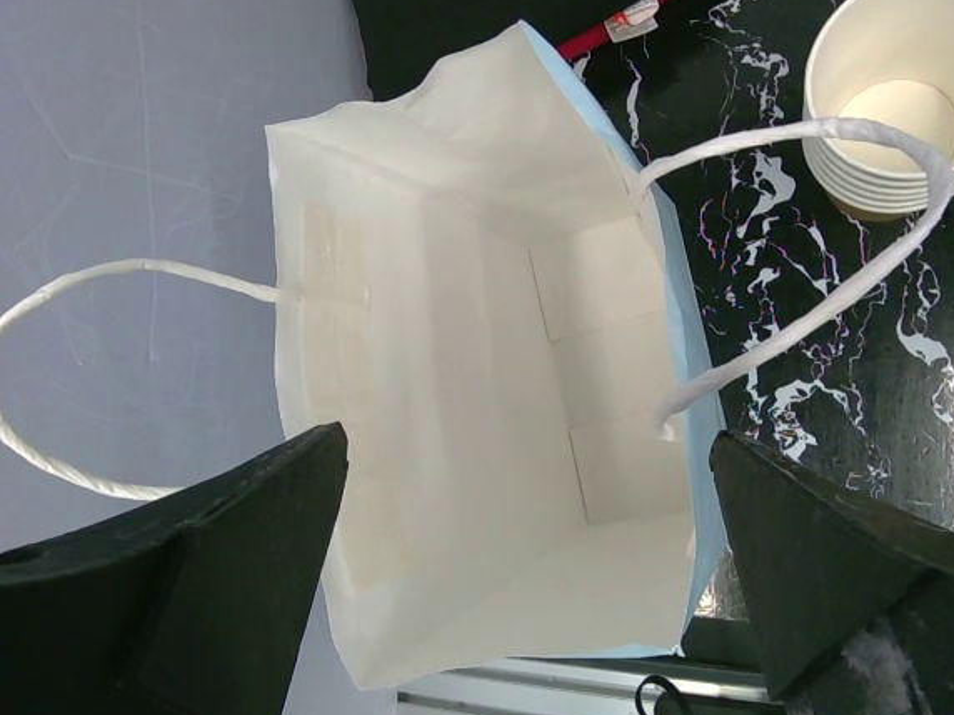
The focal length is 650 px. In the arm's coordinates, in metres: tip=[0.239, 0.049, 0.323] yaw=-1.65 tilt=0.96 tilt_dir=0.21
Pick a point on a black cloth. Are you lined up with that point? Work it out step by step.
Black cloth: pixel (427, 5)
Going straight down, the gripper lands at: (704, 402)
Offset right in the picture: about -0.188 m
Offset up in the picture: about 0.281 m
Picture right, in the arm's axes = (cos(yaw), sin(yaw)) = (cos(-1.65), sin(-1.65)) = (-0.079, -0.997)
Picture up, in the arm's axes = (-sin(yaw), cos(yaw)) = (0.997, -0.079)
Move = offset right * picture right + offset up * picture up = -0.188 * (-0.079, -0.997) + 0.281 * (0.997, -0.079) = (0.295, 0.165) m
New position = tip + move = (0.239, 0.049) + (0.295, 0.165) = (0.534, 0.214) m
Distance to move = sqrt(0.295^2 + 0.165^2) = 0.338 m
Lined up (within 0.02 m)? 0.338 >= 0.02, so no
